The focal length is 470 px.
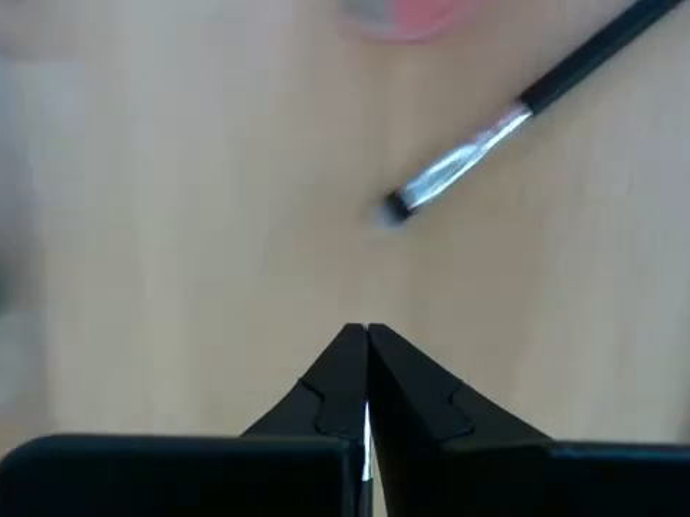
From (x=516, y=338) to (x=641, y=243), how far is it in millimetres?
46

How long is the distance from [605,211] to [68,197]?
18.3cm

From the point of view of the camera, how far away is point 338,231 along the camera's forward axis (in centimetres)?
15.5

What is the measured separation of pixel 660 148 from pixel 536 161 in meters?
0.033

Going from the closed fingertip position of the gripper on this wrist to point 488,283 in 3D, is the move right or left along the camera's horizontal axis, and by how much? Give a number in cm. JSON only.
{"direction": "right", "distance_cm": 4.2}

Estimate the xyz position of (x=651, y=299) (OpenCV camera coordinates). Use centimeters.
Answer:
(9.3, 1.3, 14.6)

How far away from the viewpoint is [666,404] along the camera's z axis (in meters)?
0.153

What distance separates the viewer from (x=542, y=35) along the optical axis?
133 mm

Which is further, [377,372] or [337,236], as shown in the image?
[337,236]

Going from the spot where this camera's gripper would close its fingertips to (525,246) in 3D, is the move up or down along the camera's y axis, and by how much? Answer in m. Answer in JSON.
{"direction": "up", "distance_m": 0.024}

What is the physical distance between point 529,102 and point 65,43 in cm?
15.2

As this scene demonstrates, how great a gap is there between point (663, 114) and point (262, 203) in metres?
0.121

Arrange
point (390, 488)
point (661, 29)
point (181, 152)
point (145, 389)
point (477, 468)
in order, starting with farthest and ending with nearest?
point (145, 389), point (181, 152), point (661, 29), point (390, 488), point (477, 468)

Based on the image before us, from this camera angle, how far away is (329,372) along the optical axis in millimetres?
78

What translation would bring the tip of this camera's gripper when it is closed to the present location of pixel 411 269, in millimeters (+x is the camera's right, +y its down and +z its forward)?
(18, -17, 45)

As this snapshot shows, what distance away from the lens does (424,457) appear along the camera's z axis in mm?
63

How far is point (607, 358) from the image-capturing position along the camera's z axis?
0.499 ft

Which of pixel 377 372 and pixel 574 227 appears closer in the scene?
pixel 377 372

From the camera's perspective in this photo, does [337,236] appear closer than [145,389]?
Yes

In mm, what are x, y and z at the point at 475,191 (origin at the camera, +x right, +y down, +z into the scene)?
(40, -21, 146)

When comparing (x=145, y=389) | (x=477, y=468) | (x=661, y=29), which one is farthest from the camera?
(x=145, y=389)

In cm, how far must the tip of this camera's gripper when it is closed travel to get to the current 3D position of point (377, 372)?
2.3

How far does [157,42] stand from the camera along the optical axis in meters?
0.149

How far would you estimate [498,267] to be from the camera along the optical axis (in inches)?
5.92

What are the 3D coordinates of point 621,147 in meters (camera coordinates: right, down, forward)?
(0.079, -0.032, 0.137)

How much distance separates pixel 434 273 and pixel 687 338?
0.257ft

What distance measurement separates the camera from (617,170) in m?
0.139
